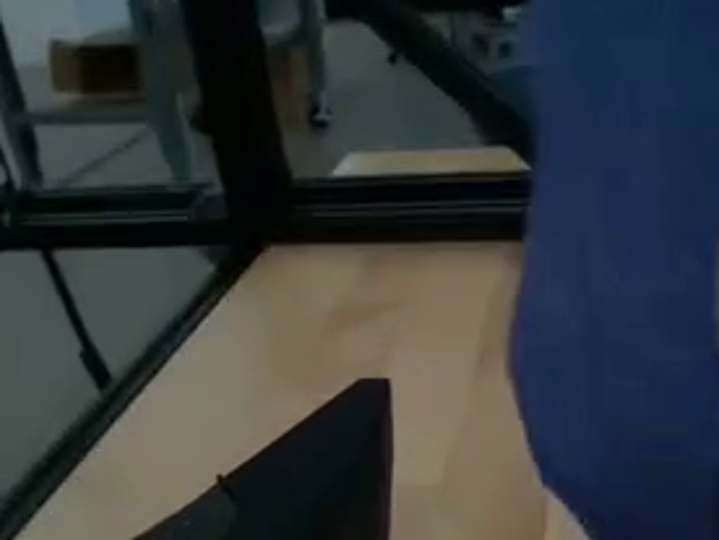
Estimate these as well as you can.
Between point x=626, y=452 and point x=381, y=489, how far is it? In mm, please. Answer: 30 mm.
Point x=381, y=489 farther than point x=616, y=262 by? In mm, please. Answer: 21 mm.
Let me know whether point x=712, y=139 is farther from the camera than 41 mm. Answer: Yes.
How far away from the viewer does point x=319, y=129 sit? In mm, please. Answer: 3422 mm.
Say the depth of point x=626, y=452. In mm, please. Answer: 77 mm.
